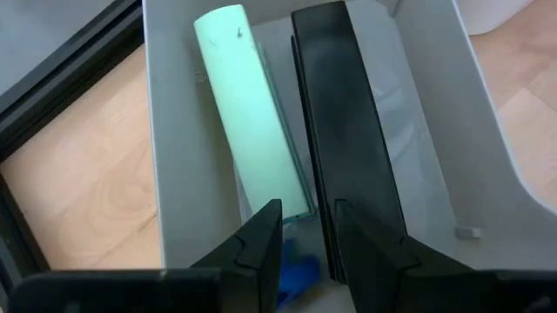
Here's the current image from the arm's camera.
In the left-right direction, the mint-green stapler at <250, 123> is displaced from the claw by 2.5 centimetres to the left.
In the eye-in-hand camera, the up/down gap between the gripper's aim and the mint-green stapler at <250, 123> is 2.5 centimetres up.
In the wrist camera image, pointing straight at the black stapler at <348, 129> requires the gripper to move up.
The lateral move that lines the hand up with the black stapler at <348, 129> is 1.9 centimetres to the right.
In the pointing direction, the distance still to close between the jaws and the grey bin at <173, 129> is 2.1 centimetres.
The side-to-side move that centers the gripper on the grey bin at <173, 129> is 5.6 centimetres to the left.
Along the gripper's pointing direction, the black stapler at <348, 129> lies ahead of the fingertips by 2.4 centimetres.
